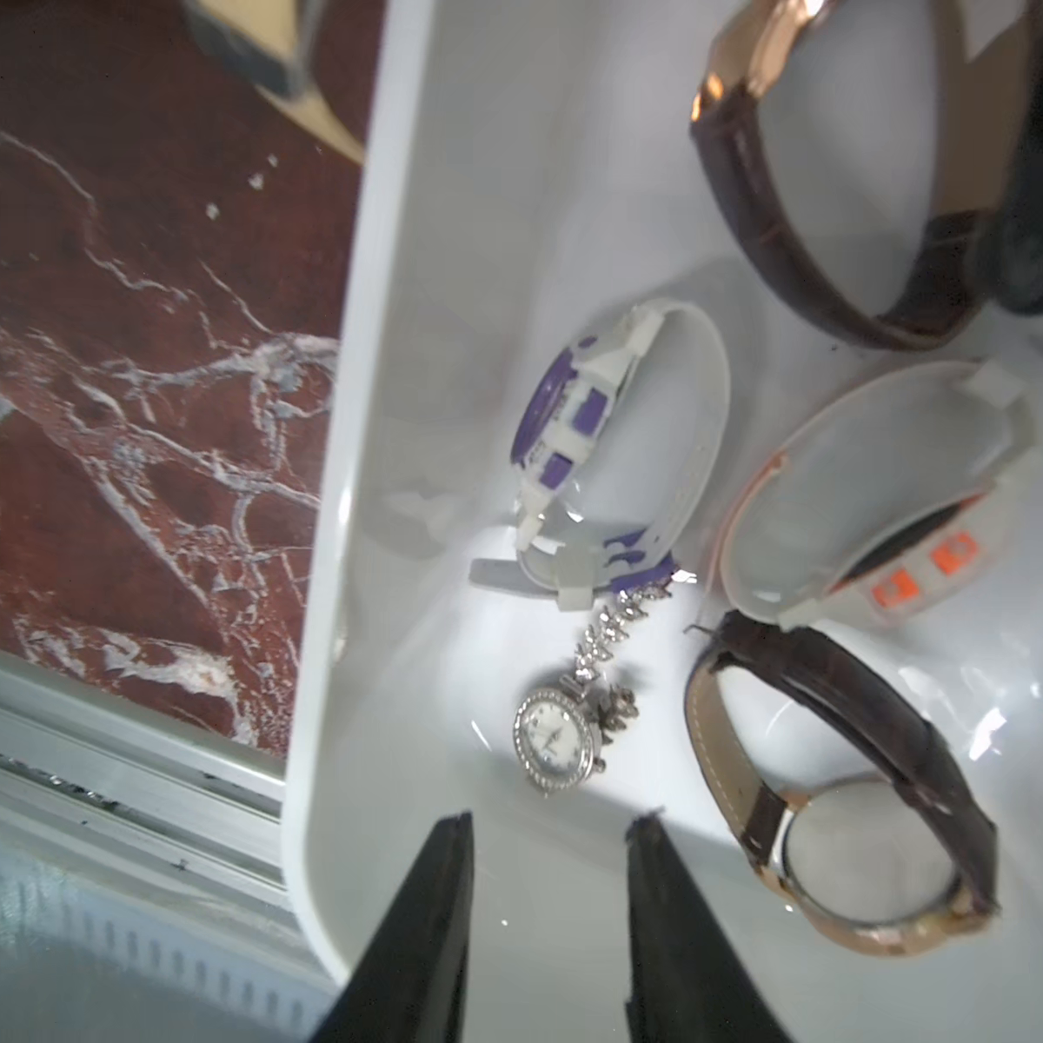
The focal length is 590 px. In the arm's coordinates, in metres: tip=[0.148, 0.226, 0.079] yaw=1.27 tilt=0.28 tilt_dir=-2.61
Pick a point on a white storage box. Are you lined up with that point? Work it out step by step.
White storage box: pixel (344, 451)
Going straight down, the gripper lands at: (597, 644)
Error right in the image ≈ -0.033 m
Error up in the image ≈ 0.058 m
Image right, in the arm's axes = (cos(yaw), sin(yaw)) = (cos(1.27), sin(1.27)) = (0.296, 0.955)
Image up, in the arm's axes = (-sin(yaw), cos(yaw)) = (-0.955, 0.296)
Move = error right × image right + error up × image up = -0.033 × (0.296, 0.955) + 0.058 × (-0.955, 0.296) = (-0.065, -0.014) m
Target = tip + move = (0.148, 0.226) + (-0.065, -0.014) = (0.083, 0.212) m
Length of the move = √((-0.065)² + (-0.014)²) = 0.066 m
Lined up (within 0.02 m)? 0.066 ≥ 0.02, so no
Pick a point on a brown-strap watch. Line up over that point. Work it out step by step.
Brown-strap watch: pixel (868, 813)
Going straight down, the gripper lands at: (597, 644)
Error right in the image ≈ 0.070 m
Error up in the image ≈ -0.033 m
Image right, in the arm's axes = (cos(yaw), sin(yaw)) = (cos(1.27), sin(1.27)) = (0.296, 0.955)
Image up, in the arm's axes = (-sin(yaw), cos(yaw)) = (-0.955, 0.296)
Move = error right × image right + error up × image up = 0.070 × (0.296, 0.955) + (-0.033) × (-0.955, 0.296) = (0.052, 0.057) m
Target = tip + move = (0.148, 0.226) + (0.052, 0.057) = (0.200, 0.283) m
Length of the move = √(0.052² + 0.057²) = 0.077 m
Lined up before the move (within 0.02 m)? 0.077 ≥ 0.02, so no
